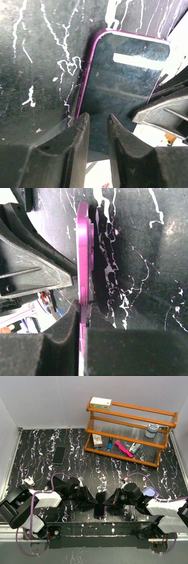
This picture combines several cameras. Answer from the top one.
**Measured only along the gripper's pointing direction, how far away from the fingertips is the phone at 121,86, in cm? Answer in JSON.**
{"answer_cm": 1.9}

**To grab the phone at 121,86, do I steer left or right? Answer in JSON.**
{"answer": "right"}

